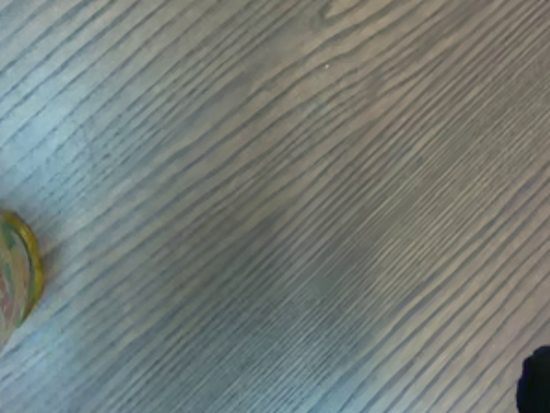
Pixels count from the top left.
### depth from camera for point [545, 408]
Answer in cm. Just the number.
9.4

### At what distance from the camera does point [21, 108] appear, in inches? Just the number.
12.2

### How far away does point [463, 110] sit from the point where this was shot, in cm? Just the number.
37.4

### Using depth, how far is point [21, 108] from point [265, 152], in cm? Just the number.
13.6

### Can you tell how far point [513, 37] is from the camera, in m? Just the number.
0.382

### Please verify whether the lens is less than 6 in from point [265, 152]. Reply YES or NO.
NO

